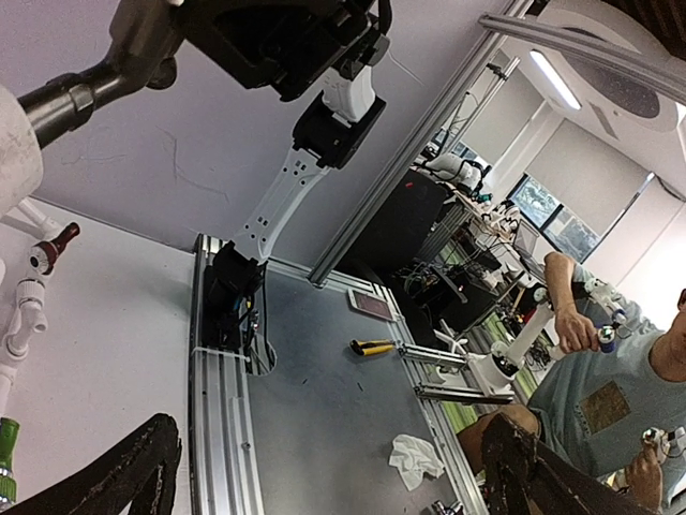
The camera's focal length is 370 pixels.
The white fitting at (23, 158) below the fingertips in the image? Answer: No.
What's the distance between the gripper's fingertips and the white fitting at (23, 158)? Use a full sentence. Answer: The separation between the fingertips and the white fitting at (23, 158) measures 115 millimeters.
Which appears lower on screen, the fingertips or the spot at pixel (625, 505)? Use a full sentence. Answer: The spot at pixel (625, 505) is lower in the shot.
